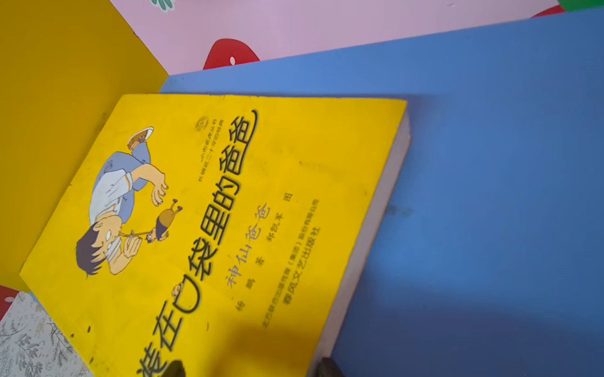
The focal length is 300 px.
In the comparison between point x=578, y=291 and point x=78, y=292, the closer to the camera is point x=578, y=291.
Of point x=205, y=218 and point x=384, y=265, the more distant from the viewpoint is point x=205, y=218.
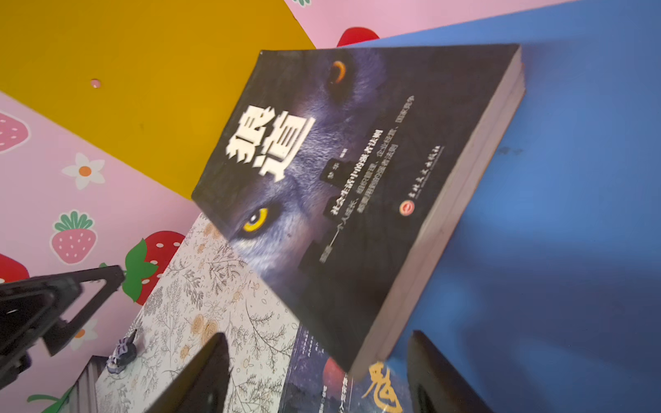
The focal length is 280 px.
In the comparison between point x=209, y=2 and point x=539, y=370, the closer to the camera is point x=539, y=370.
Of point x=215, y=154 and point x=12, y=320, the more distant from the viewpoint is point x=215, y=154.
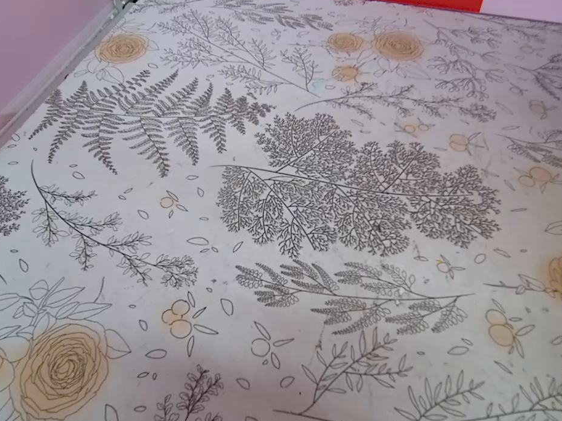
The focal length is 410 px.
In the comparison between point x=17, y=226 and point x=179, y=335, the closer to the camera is point x=179, y=335.
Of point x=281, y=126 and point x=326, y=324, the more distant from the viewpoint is point x=281, y=126.
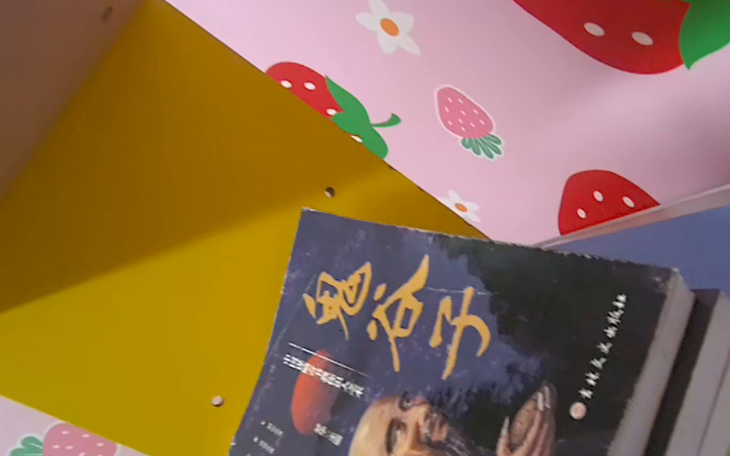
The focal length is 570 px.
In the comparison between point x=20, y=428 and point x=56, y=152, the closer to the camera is point x=56, y=152.
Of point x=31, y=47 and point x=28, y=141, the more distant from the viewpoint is point x=28, y=141.
